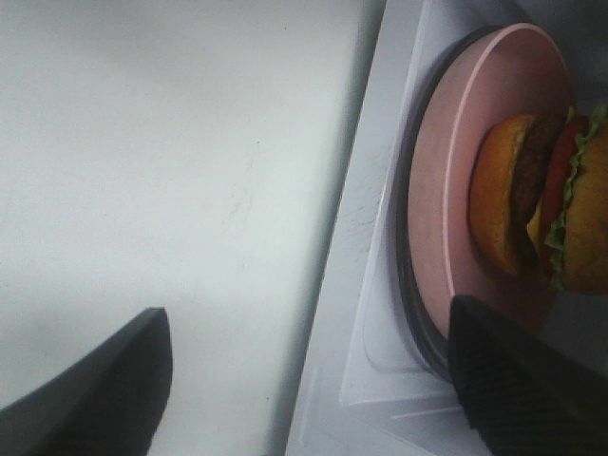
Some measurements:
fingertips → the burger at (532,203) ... 7.9 inches
